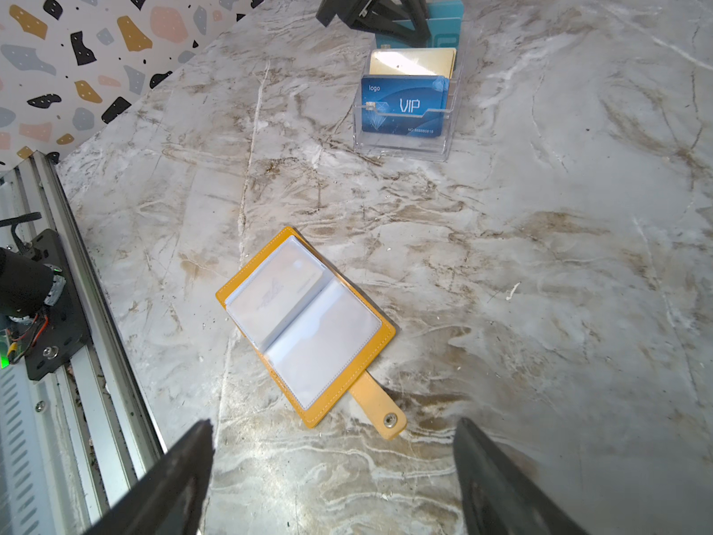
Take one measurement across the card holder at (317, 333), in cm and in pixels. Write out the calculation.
Actual span ~ 20.3 cm
Edges: (247, 264), (400, 431)
Span in the image = sqrt((400 - 247)**2 + (431 - 264)**2) = 226 px
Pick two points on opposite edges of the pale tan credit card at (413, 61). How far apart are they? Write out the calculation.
Actual span ~ 8.6 cm
Edges: (370, 59), (453, 63)
Span in the image = sqrt((453 - 370)**2 + (63 - 59)**2) = 83 px
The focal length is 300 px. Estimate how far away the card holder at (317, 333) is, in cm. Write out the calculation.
Distance = focal length * actual span / span in the image = 300 * 20.3 / 226 = 26.9 cm
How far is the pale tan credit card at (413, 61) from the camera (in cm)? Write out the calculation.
Distance = focal length * actual span / span in the image = 300 * 8.6 / 83 = 31.1 cm
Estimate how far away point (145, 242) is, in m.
0.374
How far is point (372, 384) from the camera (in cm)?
24.3
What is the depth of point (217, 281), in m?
0.325
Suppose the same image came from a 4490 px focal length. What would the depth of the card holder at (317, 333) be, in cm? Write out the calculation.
Distance = focal length * actual span / span in the image = 4490 * 20.3 / 226 = 403.3 cm
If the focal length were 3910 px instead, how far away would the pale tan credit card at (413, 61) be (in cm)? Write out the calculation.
Distance = focal length * actual span / span in the image = 3910 * 8.6 / 83 = 405.1 cm
